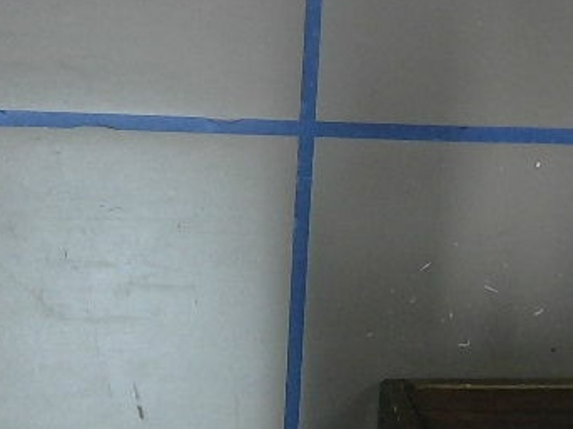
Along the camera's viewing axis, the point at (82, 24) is 479 millimetres out.
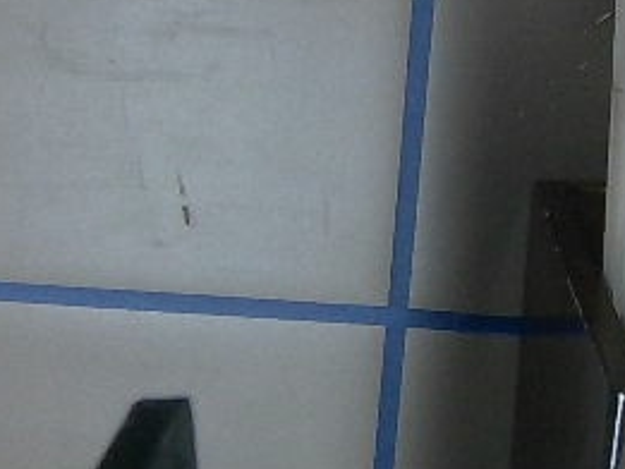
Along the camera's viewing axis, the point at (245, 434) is 569 millimetres out.
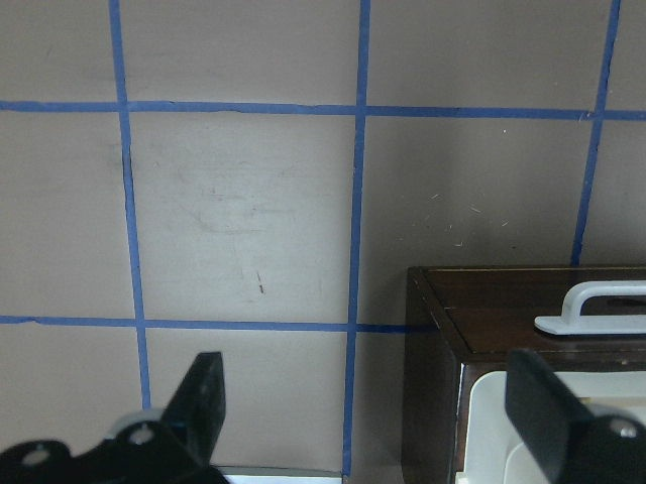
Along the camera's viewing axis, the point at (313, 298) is 524 millimetres out.
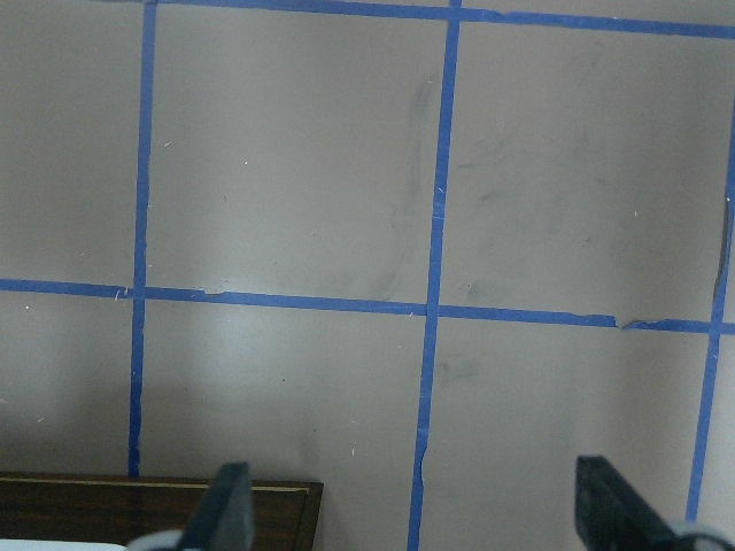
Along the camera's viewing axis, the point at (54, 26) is 425 millimetres out.
